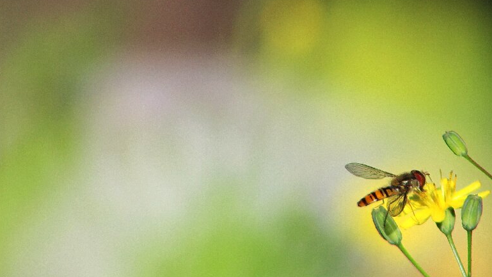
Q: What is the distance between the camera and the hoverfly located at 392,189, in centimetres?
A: 10.4 centimetres
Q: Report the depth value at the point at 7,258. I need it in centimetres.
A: 15.3 centimetres
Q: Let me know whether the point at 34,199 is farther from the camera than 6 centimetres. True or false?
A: true
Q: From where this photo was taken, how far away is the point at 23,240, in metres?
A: 0.154 metres
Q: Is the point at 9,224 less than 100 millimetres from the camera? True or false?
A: false
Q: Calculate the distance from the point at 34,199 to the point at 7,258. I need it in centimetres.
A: 1.3 centimetres
